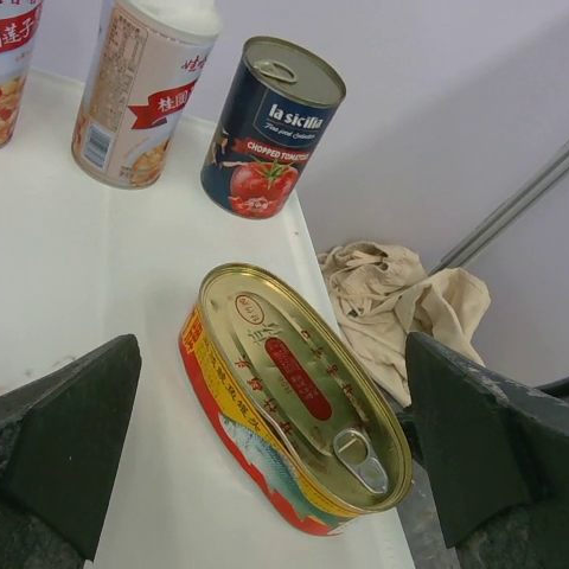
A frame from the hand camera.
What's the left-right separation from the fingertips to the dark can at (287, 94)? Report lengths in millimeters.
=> For the dark can at (287, 94): 10 millimeters to the right.
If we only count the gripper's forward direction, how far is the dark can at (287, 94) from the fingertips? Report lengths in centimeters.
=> Approx. 19.5 centimeters.
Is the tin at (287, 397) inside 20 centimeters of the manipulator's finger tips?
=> Yes
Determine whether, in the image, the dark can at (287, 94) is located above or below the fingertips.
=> In the image, the dark can at (287, 94) is above the fingertips.
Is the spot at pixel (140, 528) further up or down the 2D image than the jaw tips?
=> The spot at pixel (140, 528) is further down in the 2D image.
